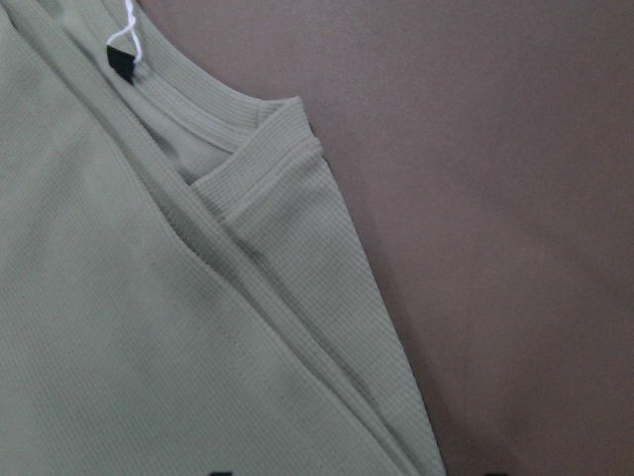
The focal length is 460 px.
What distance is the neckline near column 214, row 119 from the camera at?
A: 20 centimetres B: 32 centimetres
A
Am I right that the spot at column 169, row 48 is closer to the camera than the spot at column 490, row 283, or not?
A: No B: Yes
A
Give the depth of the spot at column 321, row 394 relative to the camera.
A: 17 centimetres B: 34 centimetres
A
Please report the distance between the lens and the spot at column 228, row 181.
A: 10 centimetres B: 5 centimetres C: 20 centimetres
C
